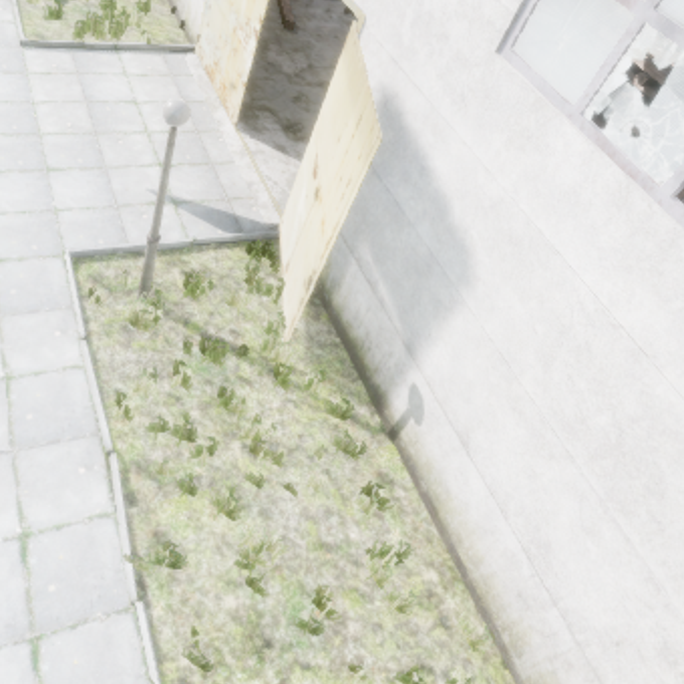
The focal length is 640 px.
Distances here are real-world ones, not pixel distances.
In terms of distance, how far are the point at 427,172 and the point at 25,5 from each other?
1110 centimetres

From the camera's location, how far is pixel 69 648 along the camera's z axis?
258 inches

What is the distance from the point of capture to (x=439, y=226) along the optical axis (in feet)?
25.2

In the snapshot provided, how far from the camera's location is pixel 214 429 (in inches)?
333

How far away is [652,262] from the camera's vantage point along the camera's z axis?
18.3 feet

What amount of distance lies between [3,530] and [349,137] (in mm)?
5927

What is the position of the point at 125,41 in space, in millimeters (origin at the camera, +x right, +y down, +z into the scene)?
(-4847, -6772, 13147)

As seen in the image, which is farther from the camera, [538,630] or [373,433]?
[373,433]

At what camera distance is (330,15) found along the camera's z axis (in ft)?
55.2

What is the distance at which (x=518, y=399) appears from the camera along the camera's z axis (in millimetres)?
7162

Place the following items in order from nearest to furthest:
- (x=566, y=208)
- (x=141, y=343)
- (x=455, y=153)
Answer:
1. (x=566, y=208)
2. (x=455, y=153)
3. (x=141, y=343)

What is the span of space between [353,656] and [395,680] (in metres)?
0.49

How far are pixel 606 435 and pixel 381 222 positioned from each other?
12.4 ft

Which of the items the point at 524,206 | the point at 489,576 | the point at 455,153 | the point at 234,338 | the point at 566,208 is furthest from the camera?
the point at 234,338

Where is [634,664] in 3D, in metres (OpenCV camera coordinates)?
(2.49, 2.74, 6.61)

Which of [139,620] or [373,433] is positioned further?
[373,433]

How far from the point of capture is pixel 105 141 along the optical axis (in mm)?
10979

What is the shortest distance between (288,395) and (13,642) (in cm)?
430

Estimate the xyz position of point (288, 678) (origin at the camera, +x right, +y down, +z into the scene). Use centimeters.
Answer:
(-61, 336, 718)

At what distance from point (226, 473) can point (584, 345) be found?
173 inches

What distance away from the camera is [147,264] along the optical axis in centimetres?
857

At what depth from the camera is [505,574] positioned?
309 inches

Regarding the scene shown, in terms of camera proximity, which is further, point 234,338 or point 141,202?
point 141,202
